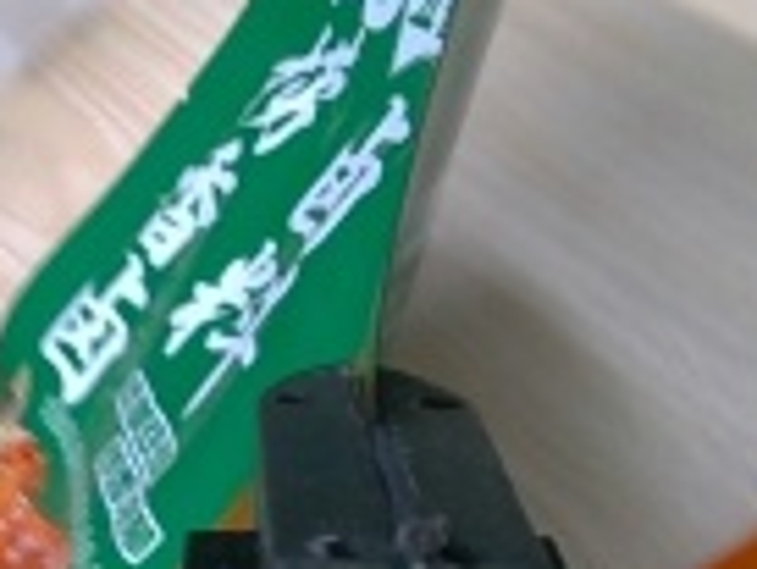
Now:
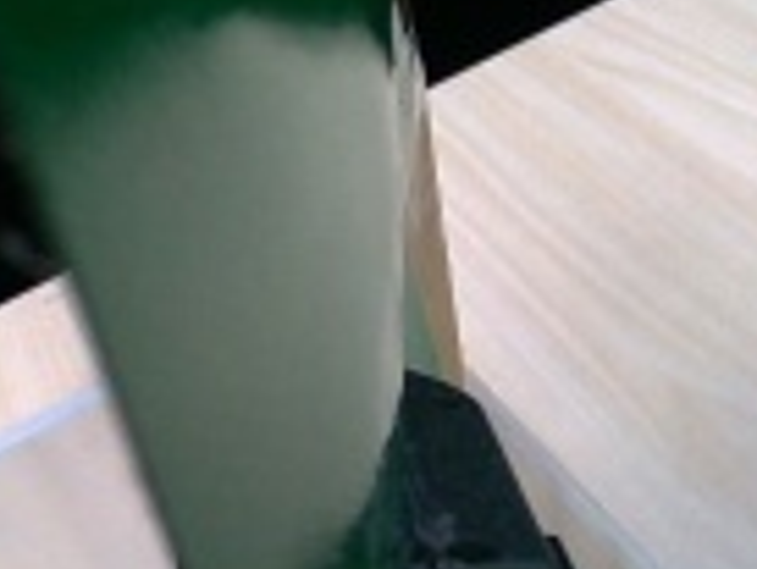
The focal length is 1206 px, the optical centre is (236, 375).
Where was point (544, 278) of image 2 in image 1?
out of view
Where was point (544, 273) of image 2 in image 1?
out of view
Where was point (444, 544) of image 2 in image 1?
on the gripper
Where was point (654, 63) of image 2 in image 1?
out of view
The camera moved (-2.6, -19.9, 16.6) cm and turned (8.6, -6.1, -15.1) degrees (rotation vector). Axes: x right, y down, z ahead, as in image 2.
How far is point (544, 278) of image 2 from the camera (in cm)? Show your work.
Match in image 1: out of view, so can't triangulate
Depth by eye ≈ 33.4 cm
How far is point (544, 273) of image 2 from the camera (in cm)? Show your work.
Match in image 1: out of view, so can't triangulate
Depth by eye ≈ 33.6 cm
